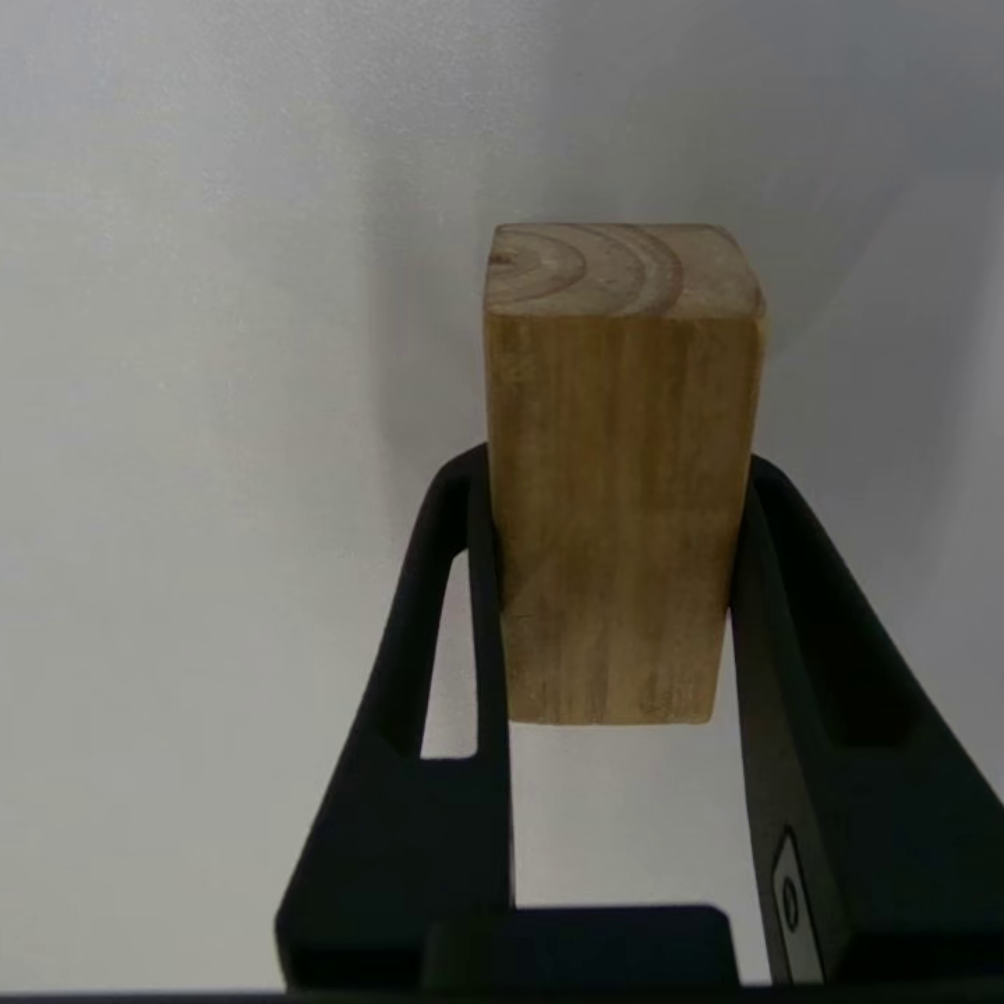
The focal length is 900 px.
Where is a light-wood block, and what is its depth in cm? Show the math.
Pixel: (617, 476)
Edge pixels: (490, 474), (748, 474)
Apparent size = 748 - 490 = 258 px
Physical size: about 2.9 cm
Distance = focal length * physical size / apparent size = 900 * 2.9 / 258 = 10.1 cm
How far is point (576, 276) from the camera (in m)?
0.099
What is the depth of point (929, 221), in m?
0.121
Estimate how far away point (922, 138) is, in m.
0.116
